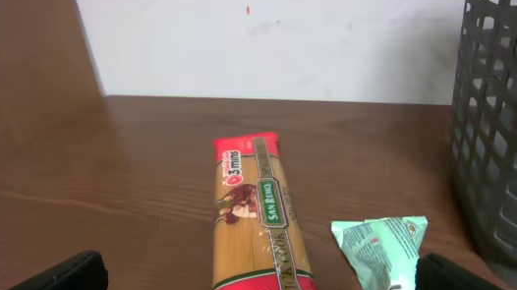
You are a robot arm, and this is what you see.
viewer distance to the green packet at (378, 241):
261mm
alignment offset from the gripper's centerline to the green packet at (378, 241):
Right: 98mm and down: 105mm
